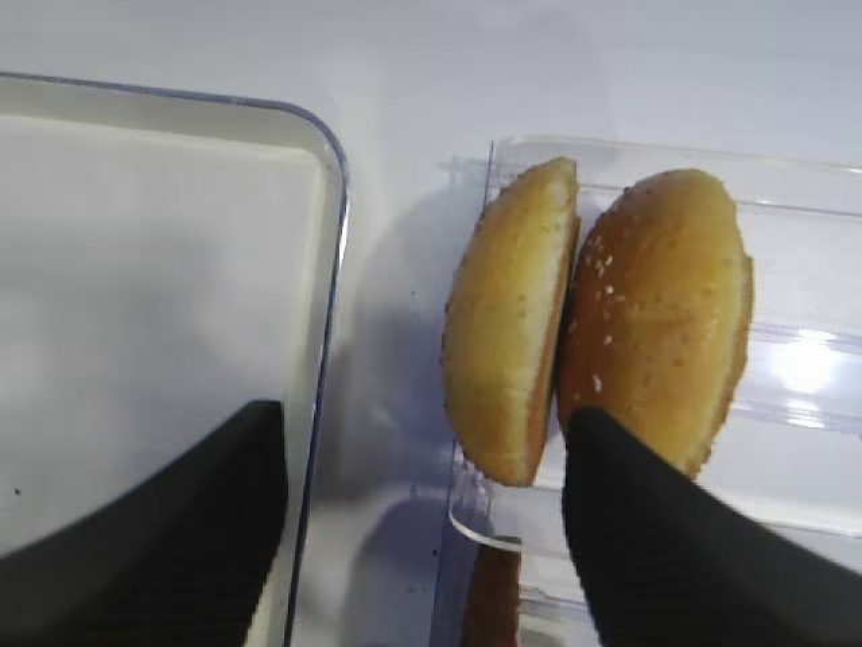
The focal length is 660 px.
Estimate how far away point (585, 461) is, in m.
0.11
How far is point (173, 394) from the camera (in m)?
0.27
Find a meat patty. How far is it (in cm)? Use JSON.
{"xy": [494, 595], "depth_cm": 18.2}
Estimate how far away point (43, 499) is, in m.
0.27
